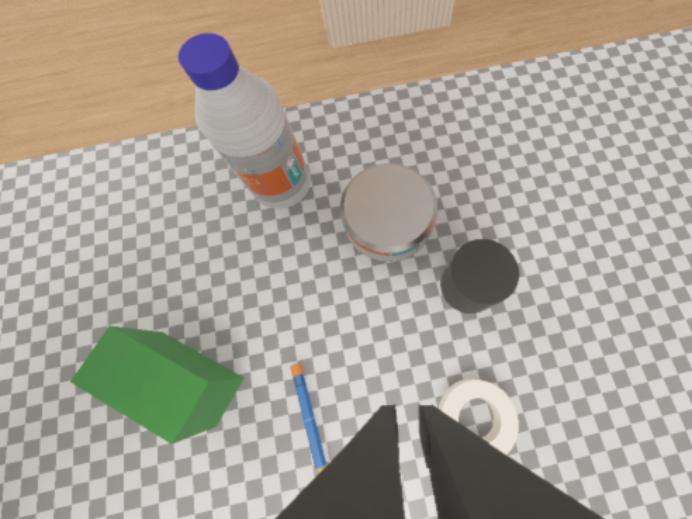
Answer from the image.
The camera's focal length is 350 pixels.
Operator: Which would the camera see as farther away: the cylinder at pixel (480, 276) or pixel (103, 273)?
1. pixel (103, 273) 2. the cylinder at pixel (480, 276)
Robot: 1.
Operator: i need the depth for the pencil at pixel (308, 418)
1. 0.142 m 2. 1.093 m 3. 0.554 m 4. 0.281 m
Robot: 4.
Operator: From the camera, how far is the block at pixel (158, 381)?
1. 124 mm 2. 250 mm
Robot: 2.
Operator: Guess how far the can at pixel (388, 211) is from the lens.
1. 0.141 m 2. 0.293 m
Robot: 2.
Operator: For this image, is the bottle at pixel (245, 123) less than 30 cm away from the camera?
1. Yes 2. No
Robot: 1.
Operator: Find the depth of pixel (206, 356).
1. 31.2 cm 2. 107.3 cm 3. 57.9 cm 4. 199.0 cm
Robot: 1.
